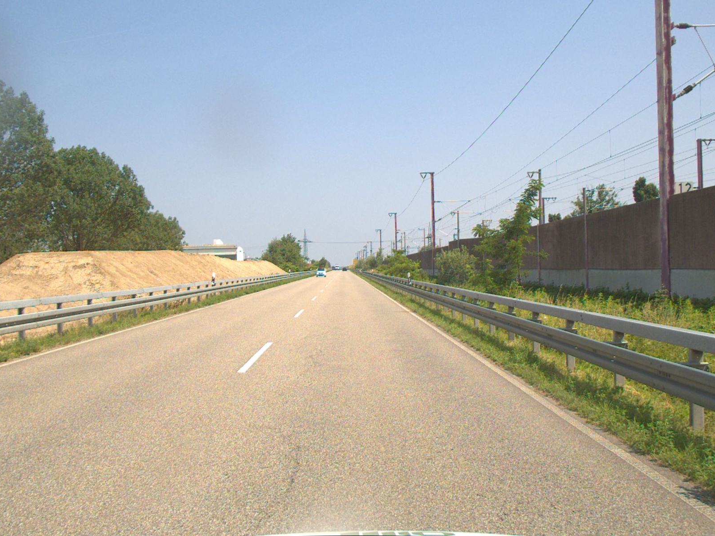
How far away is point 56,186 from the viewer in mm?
40478

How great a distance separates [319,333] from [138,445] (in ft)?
35.0

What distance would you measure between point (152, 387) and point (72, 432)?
2605mm

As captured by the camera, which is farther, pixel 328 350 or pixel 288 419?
pixel 328 350

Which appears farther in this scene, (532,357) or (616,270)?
(616,270)

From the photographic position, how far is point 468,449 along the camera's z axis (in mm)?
6197

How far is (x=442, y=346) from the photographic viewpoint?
1426 centimetres

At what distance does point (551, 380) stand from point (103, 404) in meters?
5.57

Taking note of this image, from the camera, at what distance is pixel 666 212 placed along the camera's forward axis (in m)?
22.7

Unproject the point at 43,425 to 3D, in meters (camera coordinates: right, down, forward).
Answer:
(-3.06, 1.47, 7.05)

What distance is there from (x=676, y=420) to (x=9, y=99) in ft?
124

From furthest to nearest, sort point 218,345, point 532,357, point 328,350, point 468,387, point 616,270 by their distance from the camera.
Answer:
point 616,270 → point 218,345 → point 328,350 → point 532,357 → point 468,387

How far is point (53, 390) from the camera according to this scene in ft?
29.9

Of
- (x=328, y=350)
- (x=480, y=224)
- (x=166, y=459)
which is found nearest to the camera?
(x=166, y=459)

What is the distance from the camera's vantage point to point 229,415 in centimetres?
759

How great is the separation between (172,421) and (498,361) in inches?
245

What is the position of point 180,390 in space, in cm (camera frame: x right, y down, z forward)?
(-222, 146, 906)

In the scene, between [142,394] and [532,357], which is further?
[532,357]

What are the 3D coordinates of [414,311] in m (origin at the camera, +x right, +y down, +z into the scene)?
(2.02, 1.46, 25.66)

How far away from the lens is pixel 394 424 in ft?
23.3

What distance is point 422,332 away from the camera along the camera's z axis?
56.5ft

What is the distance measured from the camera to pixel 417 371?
10.9 m

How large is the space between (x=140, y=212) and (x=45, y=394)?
190 feet
